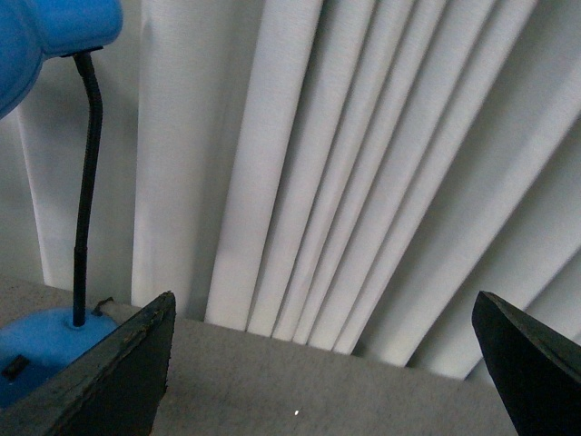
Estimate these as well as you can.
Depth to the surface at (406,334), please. Maybe 492 mm.
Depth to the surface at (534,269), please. Maybe 404 mm.
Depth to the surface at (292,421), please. Maybe 409 mm.
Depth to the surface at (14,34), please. Maybe 203 mm.
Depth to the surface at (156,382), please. Maybe 87 mm.
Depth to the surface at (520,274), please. Maybe 416 mm.
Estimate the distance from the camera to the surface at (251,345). Maybe 483 mm.
